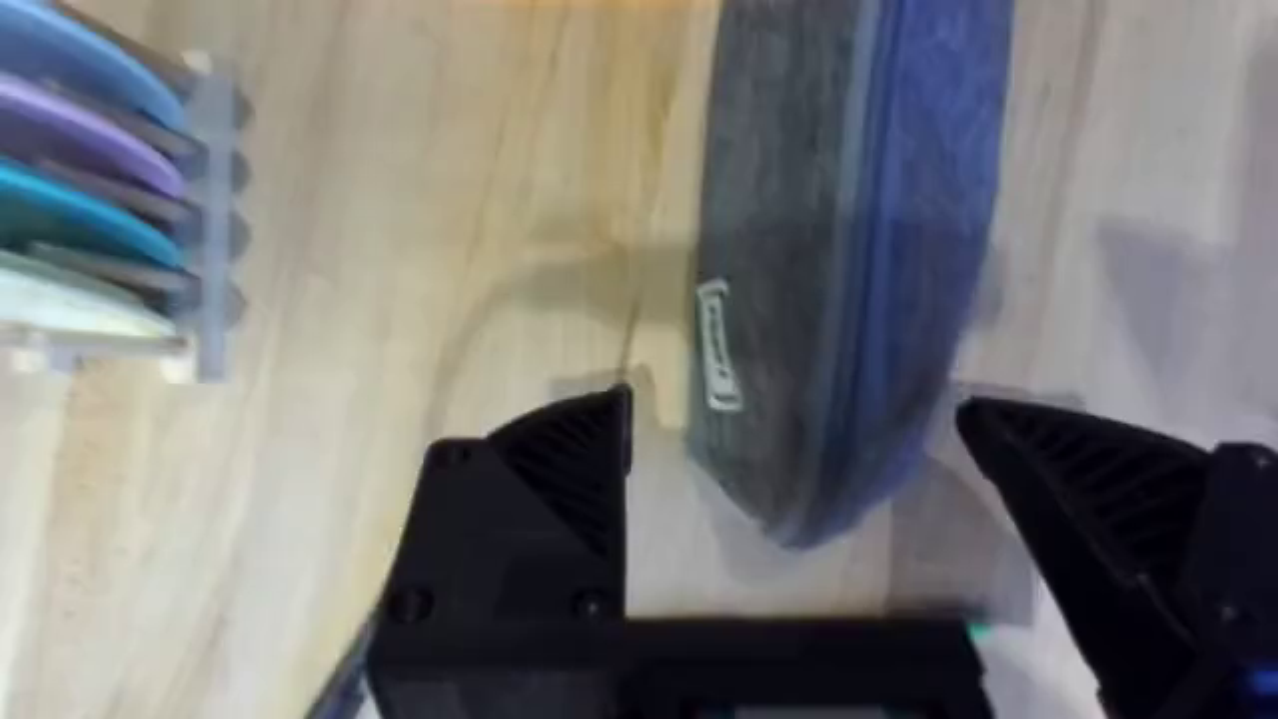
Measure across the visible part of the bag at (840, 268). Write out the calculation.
Physical size: about 7.8 cm
Opposite edges: (695, 257), (977, 280)
Size in pixels = sqrt((977 - 695)^2 + (280 - 257)^2) = 283 px
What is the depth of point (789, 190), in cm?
19.0
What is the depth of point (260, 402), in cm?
28.7
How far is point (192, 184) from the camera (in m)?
0.277
